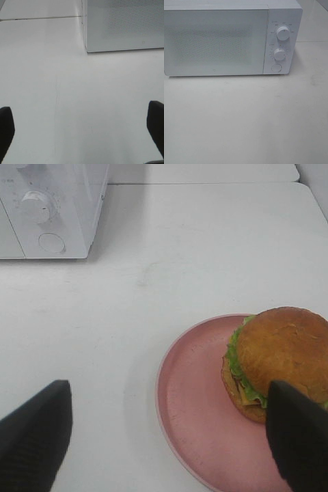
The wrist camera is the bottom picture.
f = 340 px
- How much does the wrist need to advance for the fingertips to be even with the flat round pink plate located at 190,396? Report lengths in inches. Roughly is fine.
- Approximately 9 inches
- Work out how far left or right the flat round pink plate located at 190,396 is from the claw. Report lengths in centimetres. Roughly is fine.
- Right by 3 centimetres
